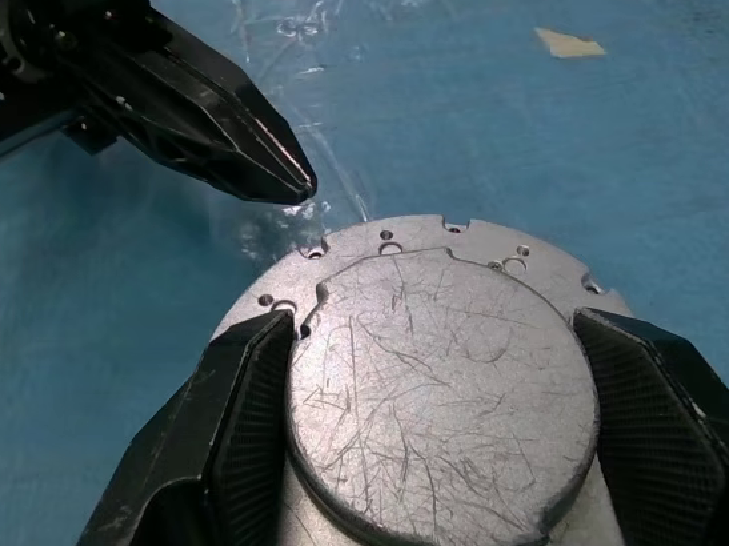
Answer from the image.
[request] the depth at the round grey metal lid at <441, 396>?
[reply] 85 millimetres
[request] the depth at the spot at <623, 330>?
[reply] 85 millimetres
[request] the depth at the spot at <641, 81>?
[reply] 223 millimetres
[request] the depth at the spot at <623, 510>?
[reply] 80 millimetres
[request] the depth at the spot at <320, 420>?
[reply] 84 millimetres
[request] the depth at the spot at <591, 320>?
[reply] 94 millimetres
